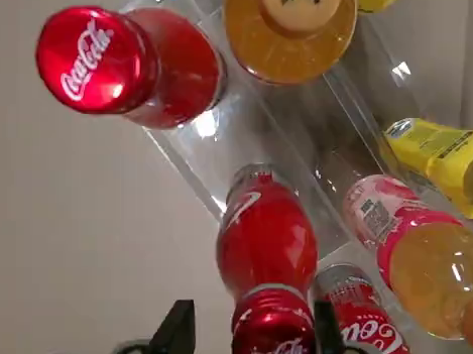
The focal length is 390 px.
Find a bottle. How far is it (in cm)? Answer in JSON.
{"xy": [290, 2], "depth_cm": 13.7}
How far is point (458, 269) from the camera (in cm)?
21.9
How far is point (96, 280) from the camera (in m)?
0.47
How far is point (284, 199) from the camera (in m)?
0.21
